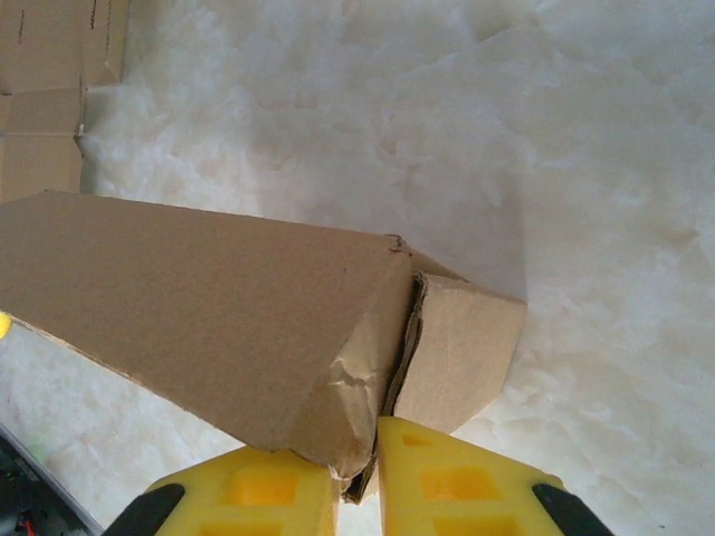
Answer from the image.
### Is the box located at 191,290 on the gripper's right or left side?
left

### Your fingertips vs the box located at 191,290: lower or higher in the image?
lower

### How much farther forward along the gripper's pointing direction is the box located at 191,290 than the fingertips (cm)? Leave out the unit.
1.5

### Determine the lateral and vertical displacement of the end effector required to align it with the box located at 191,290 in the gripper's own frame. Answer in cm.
left 3.6; up 2.8

